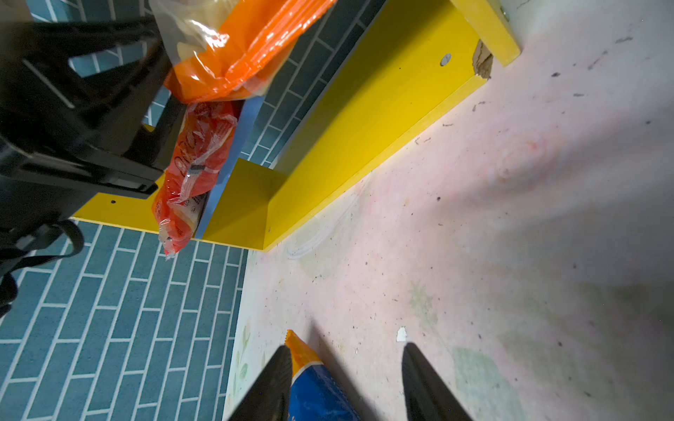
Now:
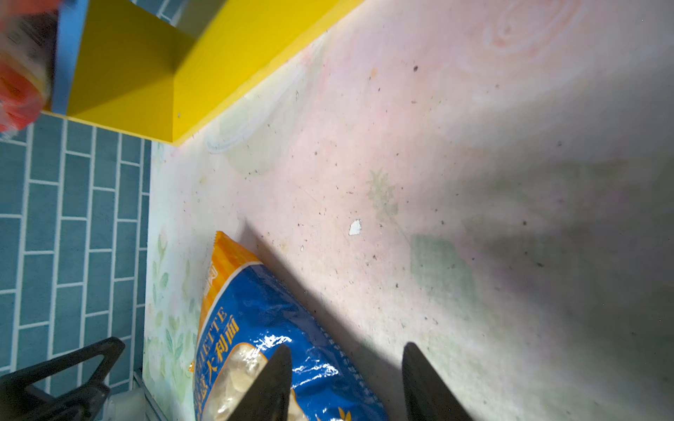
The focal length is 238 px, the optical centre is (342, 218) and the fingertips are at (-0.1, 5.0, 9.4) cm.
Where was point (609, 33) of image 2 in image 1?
[591, 173]
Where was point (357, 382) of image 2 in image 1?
out of view
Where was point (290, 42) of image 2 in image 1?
[347, 179]
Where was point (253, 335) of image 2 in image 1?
out of view
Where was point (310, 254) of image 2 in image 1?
[364, 358]
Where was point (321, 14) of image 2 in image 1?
[367, 162]
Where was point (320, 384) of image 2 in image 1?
out of view
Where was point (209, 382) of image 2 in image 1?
out of view
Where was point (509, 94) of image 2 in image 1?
[518, 220]
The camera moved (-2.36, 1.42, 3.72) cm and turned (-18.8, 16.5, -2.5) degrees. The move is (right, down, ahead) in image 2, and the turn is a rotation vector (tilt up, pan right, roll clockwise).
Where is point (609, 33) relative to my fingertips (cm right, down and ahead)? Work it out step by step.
Same point in image 1: (591, 173)
Lens distortion: small
Without the rotation = (591, 173) rotated by (18.8, -16.5, 2.5) degrees = (497, 113)
Disparity in x = 497 - 609 = -112 px
Pixels from centre = 497 - 342 = 155 px
Depth = (focal length * move right - pixels from centre * move ahead) / disparity = (238 * (-2.36) - 155 * 3.72) / (-112) = (-561.68 - 576.6) / (-112) = -1138.28 / (-112) = 10.2 cm
Right of the camera ~ 11.4 cm
Down from the camera ~ -7.5 cm
Offset = (right, down, depth) - fingertips = (11.4, -7.5, 10.2) - (-0.1, 5.0, 9.4) = (11.5, -12.5, 0.8) cm
Between the fingers? no
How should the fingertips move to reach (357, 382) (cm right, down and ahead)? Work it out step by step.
Same point in image 1: out of view, so can't triangulate
Depth by eye ~ 15.0 cm
Right of the camera ~ 0.9 cm
Down from the camera ~ 9.7 cm
Offset = (right, down, depth) - fingertips = (0.9, 9.7, 15.0) - (-0.1, 5.0, 9.4) = (1.0, 4.7, 5.6) cm
Between the fingers? no
